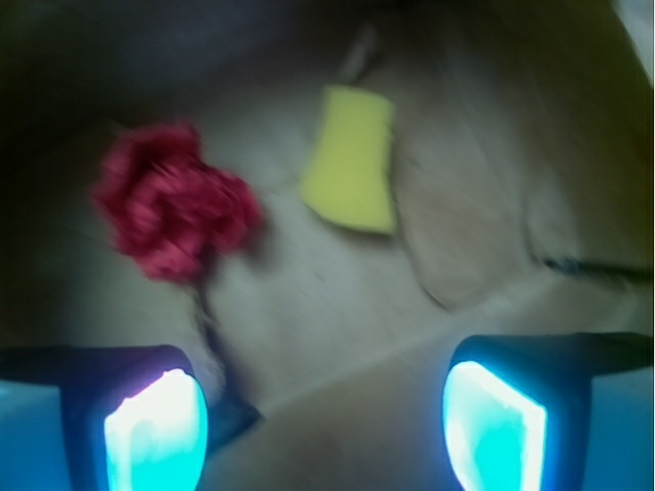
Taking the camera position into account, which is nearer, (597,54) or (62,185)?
(597,54)

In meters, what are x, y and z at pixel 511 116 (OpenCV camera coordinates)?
(0.096, -0.064, 0.156)

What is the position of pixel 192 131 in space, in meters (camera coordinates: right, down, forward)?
(-0.046, -0.046, 0.129)

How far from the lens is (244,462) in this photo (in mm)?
155

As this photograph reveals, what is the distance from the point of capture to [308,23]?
0.169 metres

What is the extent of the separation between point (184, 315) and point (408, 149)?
0.137m

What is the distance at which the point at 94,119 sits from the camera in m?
0.166

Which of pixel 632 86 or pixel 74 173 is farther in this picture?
pixel 74 173

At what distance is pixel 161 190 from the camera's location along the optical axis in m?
0.117

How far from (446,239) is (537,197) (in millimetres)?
47

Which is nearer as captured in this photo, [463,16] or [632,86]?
[632,86]

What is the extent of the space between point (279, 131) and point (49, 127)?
0.377ft

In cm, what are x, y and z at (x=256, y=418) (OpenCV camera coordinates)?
(-2.6, 8.0, 15.8)

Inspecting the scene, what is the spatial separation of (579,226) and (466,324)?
0.066m

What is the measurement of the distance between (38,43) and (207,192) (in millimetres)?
99

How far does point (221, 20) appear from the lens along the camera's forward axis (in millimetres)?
156

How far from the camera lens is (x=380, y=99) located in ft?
0.423

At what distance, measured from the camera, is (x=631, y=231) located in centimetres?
11.0

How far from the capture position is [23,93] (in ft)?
0.457

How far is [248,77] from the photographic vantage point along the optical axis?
172 millimetres

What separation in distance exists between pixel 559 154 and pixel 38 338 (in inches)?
10.31
